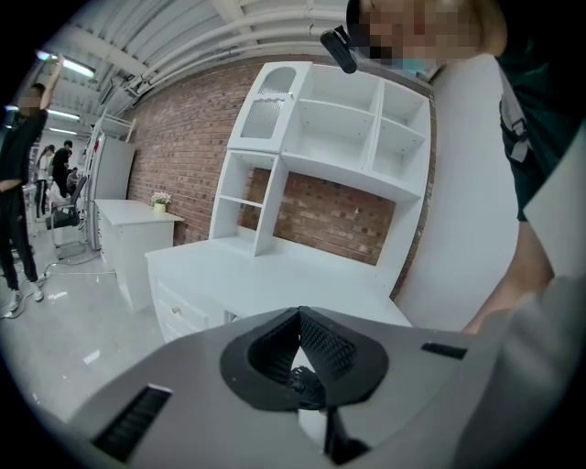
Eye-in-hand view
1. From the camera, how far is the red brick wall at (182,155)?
It's 99.6cm away.
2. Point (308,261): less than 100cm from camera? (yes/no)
yes
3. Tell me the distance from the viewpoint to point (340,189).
It's about 83.8cm away.
